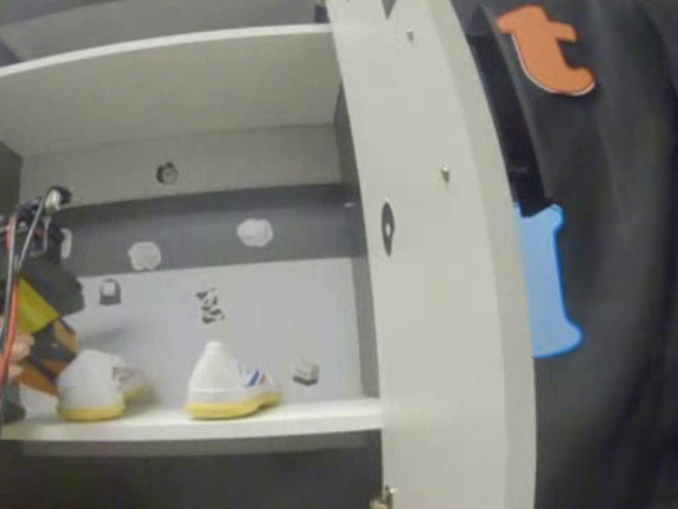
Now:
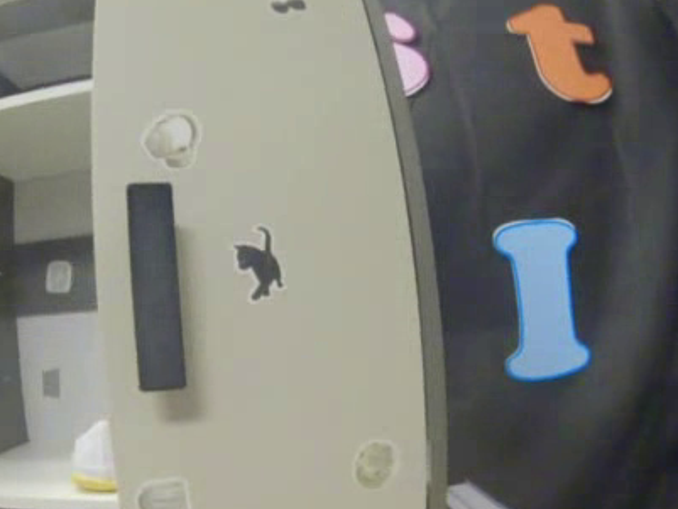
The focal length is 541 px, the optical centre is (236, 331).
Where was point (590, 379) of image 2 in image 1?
[583, 359]
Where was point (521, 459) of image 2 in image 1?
hidden
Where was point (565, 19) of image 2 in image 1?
[548, 18]
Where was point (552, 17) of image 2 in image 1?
[535, 17]
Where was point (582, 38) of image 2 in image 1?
[565, 35]
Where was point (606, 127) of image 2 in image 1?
[590, 118]
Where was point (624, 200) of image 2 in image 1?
[610, 186]
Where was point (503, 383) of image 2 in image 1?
hidden
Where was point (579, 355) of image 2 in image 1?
[571, 335]
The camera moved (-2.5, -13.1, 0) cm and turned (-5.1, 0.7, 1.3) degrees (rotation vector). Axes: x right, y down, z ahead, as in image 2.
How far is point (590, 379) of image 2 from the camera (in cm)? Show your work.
Same point in image 1: (583, 359)
Lens distortion: too large to triangulate
Estimated depth ≈ 86.0 cm
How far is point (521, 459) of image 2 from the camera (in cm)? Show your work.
Same point in image 1: hidden, so can't triangulate
Estimated depth ≈ 89.8 cm
